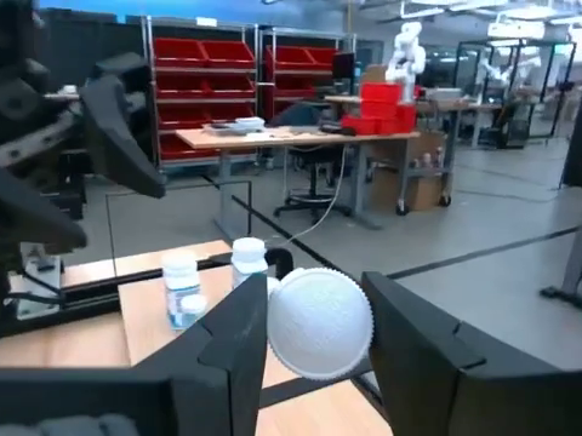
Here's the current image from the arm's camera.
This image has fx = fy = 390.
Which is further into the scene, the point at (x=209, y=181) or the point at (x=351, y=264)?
The point at (x=209, y=181).
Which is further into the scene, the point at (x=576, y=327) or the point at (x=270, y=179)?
The point at (x=270, y=179).
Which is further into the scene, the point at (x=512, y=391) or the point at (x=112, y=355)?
The point at (x=112, y=355).
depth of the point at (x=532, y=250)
2.90 meters.
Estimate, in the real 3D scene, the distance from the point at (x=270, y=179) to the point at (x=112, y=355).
4.08 meters.
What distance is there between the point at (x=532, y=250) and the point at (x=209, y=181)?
3.03 meters.
